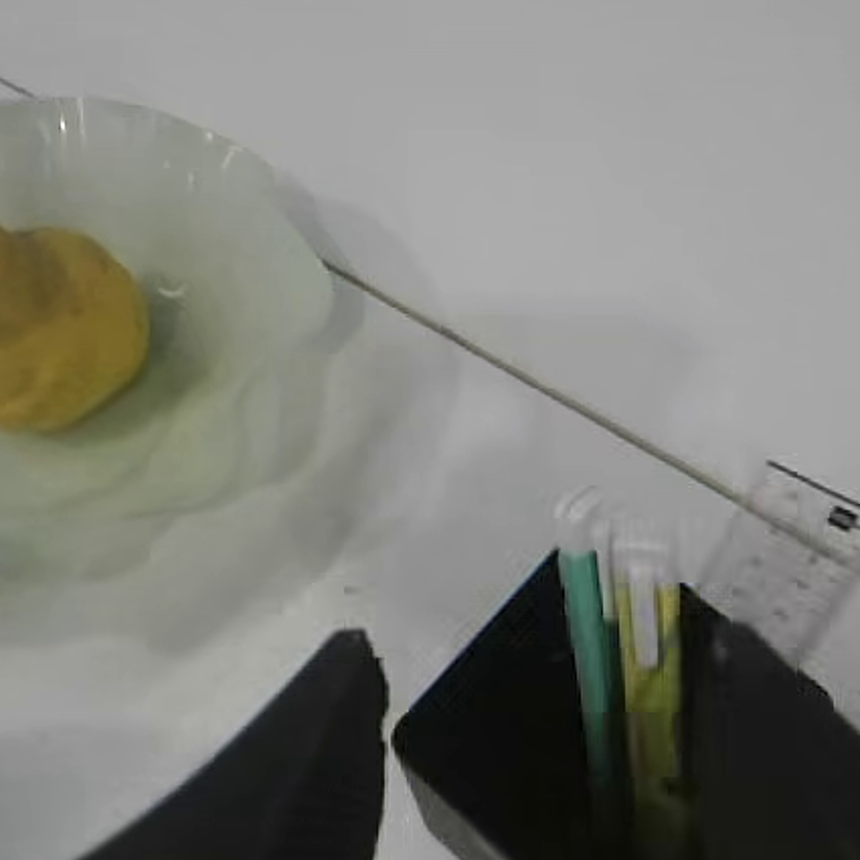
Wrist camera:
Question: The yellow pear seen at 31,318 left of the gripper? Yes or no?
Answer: Yes

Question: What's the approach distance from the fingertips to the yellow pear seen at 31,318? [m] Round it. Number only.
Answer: 0.22

